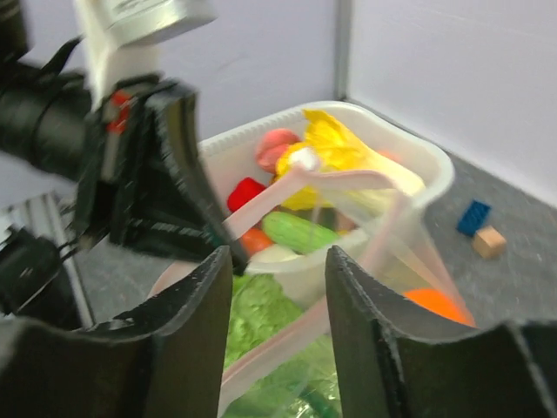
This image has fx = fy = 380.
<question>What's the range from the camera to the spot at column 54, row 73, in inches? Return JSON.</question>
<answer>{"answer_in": 8.8}</answer>
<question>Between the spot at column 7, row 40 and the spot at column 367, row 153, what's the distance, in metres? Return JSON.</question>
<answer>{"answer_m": 0.382}</answer>
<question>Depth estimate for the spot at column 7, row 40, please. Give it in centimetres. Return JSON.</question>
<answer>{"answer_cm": 19.1}</answer>
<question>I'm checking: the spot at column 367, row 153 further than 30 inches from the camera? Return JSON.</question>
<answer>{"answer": false}</answer>
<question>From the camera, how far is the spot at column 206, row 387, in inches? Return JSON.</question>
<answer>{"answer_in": 3.8}</answer>
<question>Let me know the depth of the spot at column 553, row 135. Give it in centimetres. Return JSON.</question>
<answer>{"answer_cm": 60.9}</answer>
